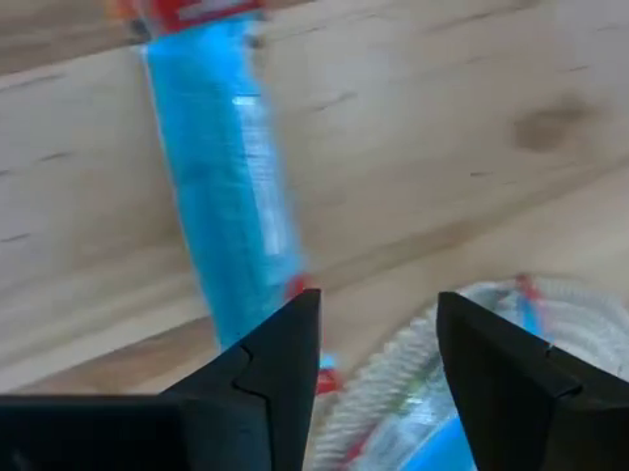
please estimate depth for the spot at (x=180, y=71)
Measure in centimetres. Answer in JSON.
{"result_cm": 12.9}
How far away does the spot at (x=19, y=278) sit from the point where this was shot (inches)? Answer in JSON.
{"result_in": 5.7}
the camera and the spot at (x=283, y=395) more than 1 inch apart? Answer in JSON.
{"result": true}
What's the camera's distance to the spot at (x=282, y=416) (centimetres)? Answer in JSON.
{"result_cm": 6.4}
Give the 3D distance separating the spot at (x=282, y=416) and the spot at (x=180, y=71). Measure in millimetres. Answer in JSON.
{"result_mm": 106}
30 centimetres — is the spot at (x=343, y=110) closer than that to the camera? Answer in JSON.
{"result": true}
